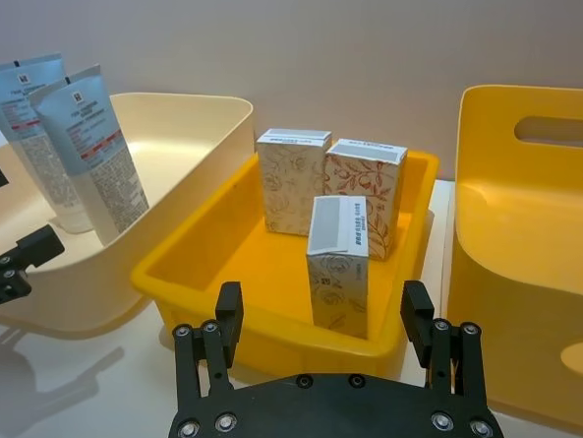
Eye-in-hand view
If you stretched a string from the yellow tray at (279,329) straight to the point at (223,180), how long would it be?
24.2 cm

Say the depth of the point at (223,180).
42.7 cm

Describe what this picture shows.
A black gripper is in front of a yellow bin holding three small patterned boxes, with a cream bin holding two blue and white tubes on the left and another yellow bin on the right.

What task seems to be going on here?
A robot gripper seems to be sorting or picking packaged items from bins.

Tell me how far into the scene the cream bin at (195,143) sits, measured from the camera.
57.3 cm

